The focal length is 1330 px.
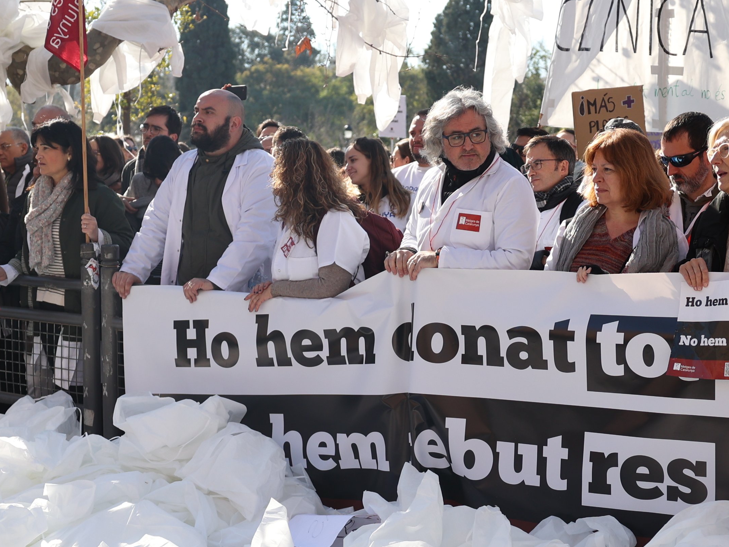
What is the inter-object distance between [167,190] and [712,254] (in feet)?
10.5

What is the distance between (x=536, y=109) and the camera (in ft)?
217

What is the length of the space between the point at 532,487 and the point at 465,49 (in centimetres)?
6987

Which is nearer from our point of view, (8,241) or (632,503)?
(632,503)

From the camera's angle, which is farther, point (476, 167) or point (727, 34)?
point (727, 34)

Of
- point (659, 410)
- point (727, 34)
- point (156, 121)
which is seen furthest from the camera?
point (156, 121)

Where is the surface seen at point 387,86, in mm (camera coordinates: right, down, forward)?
(198, -1554, 11342)

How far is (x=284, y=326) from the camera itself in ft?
21.1

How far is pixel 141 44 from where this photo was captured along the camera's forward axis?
8726 mm

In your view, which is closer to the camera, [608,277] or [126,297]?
[608,277]

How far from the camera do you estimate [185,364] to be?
6.70 meters

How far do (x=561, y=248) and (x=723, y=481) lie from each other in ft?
4.13

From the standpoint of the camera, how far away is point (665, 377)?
5.36 meters

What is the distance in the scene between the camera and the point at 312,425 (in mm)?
6349

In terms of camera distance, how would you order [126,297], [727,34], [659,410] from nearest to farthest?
[659,410], [126,297], [727,34]

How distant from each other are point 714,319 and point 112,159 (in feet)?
18.5

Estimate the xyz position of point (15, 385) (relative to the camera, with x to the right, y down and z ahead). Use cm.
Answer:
(-198, 64, 762)

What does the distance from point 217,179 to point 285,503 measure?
2059 mm

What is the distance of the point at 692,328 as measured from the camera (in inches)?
208

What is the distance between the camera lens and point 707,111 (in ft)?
26.6

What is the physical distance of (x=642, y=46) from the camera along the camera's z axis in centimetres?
840

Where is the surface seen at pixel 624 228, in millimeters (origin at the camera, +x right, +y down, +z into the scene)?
(1116, -189, 5701)

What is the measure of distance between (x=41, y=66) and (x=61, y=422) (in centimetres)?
368
